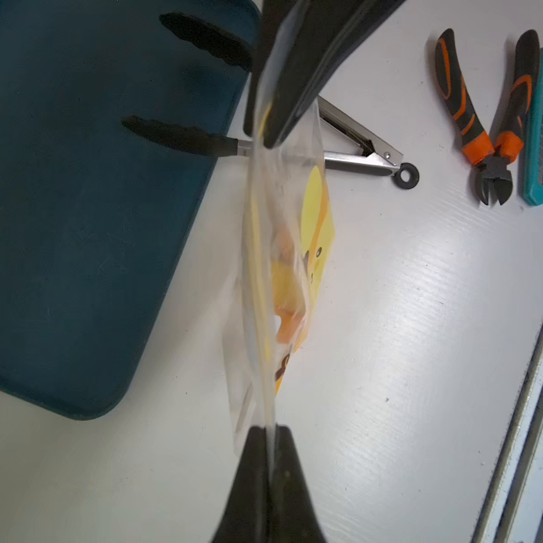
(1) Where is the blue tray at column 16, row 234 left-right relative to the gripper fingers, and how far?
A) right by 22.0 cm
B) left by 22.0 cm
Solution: B)
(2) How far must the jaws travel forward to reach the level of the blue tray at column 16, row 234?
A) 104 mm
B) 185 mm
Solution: B)
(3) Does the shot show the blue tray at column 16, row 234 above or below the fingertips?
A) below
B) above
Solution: B)
